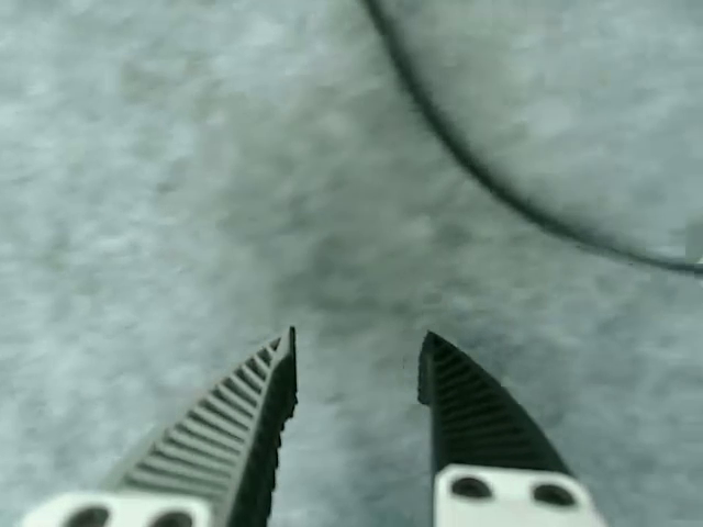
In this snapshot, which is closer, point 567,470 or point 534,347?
point 567,470

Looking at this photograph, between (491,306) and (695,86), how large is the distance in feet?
0.228

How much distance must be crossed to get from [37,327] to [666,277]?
155mm

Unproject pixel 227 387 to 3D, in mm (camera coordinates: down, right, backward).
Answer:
(26, -22, -100)

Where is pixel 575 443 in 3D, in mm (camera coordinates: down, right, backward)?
(46, 59, -126)

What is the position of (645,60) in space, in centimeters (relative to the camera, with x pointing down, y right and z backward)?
(-4.6, 7.0, -11.5)

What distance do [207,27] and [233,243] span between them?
5.0 centimetres

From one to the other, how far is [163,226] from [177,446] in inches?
2.24

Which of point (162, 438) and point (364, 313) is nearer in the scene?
point (162, 438)

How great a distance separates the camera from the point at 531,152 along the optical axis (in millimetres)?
118

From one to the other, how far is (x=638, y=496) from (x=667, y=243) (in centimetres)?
6.6

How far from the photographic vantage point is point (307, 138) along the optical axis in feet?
0.390

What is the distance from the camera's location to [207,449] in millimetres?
84

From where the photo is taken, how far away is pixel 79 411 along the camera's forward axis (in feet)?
0.418

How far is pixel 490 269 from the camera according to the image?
122 mm

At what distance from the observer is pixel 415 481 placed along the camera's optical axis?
0.129 meters

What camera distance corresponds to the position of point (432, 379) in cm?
10.3

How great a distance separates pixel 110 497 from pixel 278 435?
36mm

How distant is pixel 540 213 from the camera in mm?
120

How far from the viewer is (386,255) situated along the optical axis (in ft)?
0.400

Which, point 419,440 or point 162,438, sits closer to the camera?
point 162,438
